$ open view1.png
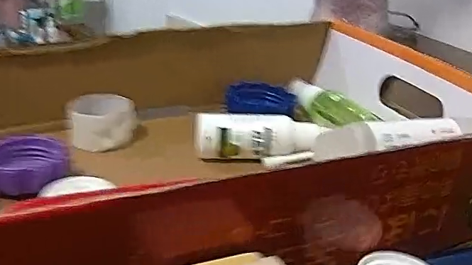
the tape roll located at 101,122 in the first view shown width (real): 2.0 inches
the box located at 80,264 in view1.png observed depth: 6.9 inches
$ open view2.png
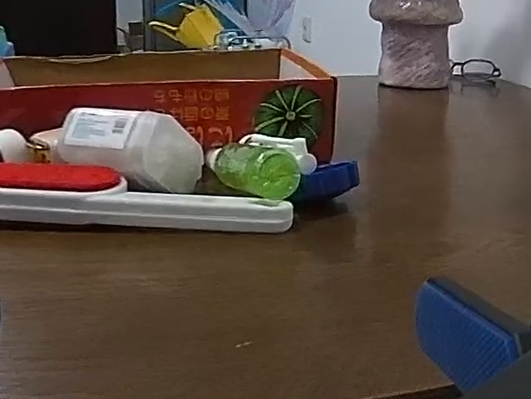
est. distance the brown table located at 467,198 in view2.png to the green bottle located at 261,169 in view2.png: 6.1 inches
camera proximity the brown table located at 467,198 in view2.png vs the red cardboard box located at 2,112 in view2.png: The brown table
